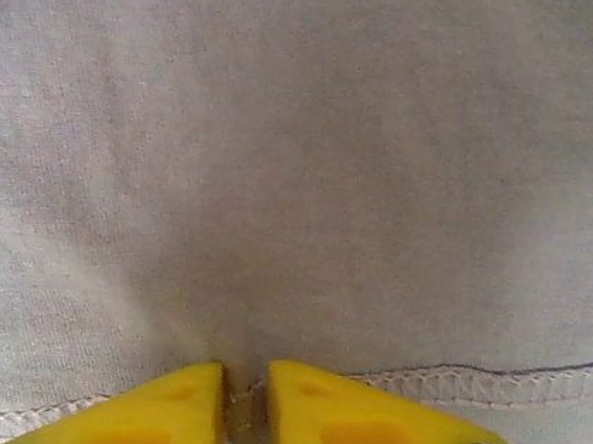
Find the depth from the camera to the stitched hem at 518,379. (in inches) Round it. 4 inches
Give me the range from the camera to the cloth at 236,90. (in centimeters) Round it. 8 centimeters
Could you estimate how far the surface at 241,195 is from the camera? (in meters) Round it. 0.09 meters
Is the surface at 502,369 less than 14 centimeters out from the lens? yes
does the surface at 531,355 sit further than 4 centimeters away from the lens yes
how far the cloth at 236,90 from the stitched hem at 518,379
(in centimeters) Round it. 7 centimeters
